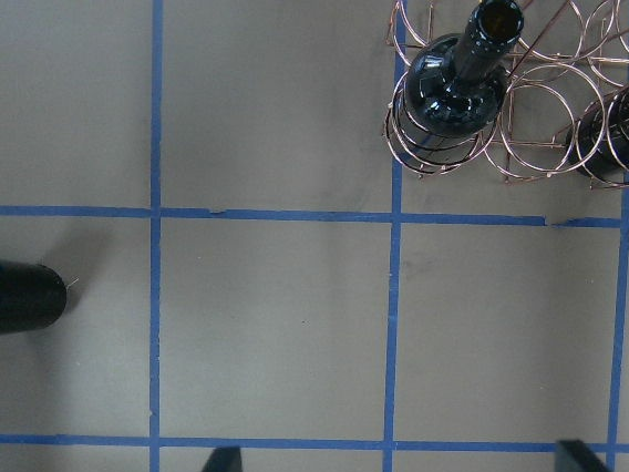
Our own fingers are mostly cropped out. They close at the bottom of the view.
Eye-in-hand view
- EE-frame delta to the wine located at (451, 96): 5.1 cm to the right, 15.4 cm up, 19.9 cm forward
